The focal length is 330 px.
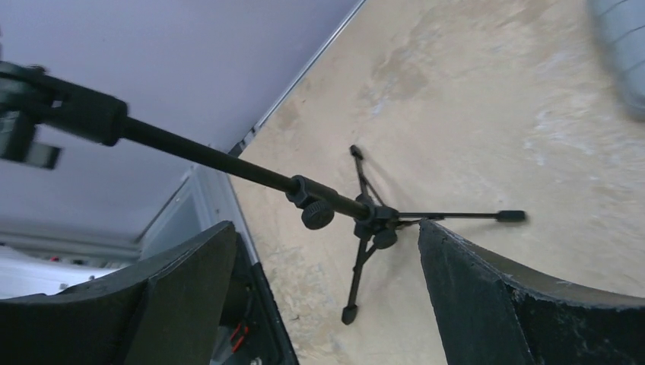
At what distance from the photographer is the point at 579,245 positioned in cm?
24.5

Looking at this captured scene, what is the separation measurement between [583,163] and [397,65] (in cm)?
22.5

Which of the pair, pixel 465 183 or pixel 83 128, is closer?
pixel 83 128

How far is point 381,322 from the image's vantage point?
0.326m

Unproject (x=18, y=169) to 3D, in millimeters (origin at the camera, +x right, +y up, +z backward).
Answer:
(-465, 26, -489)

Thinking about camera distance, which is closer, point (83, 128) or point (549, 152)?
point (83, 128)

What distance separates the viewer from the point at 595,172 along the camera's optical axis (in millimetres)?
250

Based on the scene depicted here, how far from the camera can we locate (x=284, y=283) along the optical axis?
419 mm

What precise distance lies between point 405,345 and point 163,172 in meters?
0.510

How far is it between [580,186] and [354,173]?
21.9cm

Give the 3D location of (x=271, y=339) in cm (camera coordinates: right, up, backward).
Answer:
(-6.8, -18.1, -39.1)

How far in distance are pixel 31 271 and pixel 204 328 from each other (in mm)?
341

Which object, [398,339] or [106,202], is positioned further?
[106,202]

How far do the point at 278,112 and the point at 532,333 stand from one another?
19.48 inches

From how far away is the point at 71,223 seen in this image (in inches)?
23.36

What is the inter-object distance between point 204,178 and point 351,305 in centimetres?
38.4

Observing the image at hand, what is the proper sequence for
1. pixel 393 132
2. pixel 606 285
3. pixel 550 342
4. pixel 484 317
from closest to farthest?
1. pixel 550 342
2. pixel 484 317
3. pixel 606 285
4. pixel 393 132

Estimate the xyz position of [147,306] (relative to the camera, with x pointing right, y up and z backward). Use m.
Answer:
(-0.043, -0.028, -0.078)

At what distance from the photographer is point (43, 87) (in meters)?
0.119

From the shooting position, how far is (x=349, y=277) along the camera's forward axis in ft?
1.189

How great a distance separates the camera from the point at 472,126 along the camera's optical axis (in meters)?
0.321

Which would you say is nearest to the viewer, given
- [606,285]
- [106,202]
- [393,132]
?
[606,285]

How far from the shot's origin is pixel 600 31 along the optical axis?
24.5 cm
